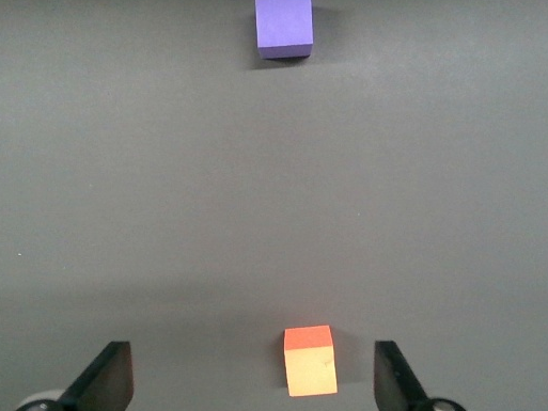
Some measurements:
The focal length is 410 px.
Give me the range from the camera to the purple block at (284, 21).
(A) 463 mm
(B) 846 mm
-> A
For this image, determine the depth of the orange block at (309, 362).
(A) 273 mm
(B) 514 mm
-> B
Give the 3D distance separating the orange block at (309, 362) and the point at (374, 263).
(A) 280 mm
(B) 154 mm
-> B
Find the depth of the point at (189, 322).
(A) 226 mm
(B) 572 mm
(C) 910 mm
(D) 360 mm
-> B
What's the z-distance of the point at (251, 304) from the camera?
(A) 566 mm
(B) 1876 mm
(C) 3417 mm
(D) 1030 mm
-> A
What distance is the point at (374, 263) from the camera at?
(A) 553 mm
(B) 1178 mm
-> A
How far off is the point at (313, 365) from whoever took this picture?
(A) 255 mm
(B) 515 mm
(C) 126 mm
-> B
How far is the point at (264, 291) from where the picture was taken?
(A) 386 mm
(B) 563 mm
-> B
